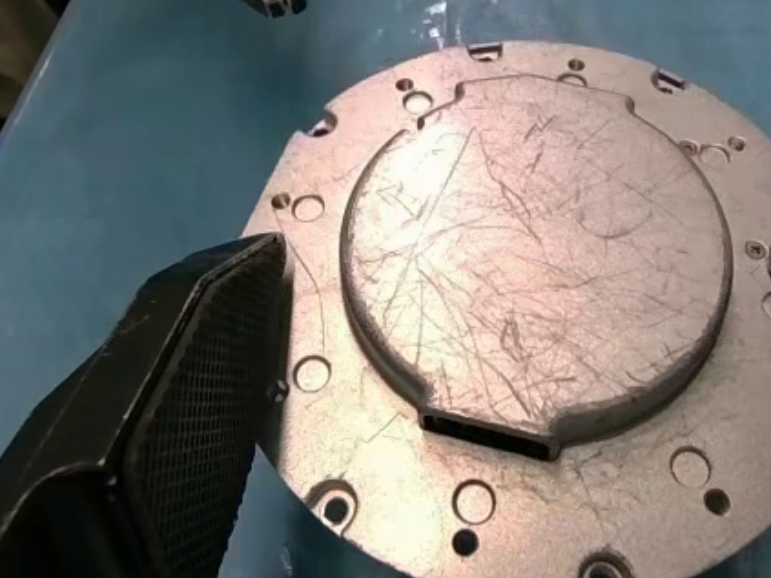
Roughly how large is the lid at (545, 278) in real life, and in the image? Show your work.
Actual size ~ 5.6 cm
Edges: (419, 118), (651, 413)
Size in pixels = sqrt((651 - 419)**2 + (413 - 118)**2) = 375 px
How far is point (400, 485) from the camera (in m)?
0.08
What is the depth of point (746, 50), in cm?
19.8
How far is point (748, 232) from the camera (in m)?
0.11
